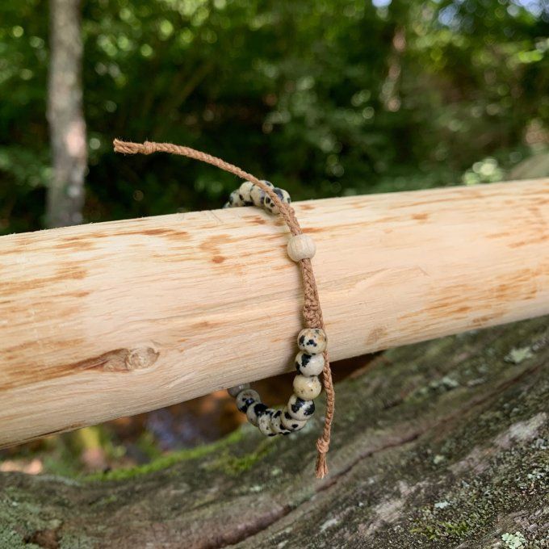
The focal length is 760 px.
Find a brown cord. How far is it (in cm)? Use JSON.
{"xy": [304, 265], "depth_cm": 20.6}
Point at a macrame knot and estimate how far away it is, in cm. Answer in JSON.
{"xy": [321, 458], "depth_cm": 22.4}
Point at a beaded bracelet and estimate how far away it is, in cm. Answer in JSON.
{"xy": [312, 308], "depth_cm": 20.6}
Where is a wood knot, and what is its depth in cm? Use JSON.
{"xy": [140, 358], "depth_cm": 19.3}
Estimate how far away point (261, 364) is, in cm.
21.2
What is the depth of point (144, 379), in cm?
19.5
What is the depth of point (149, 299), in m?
0.193
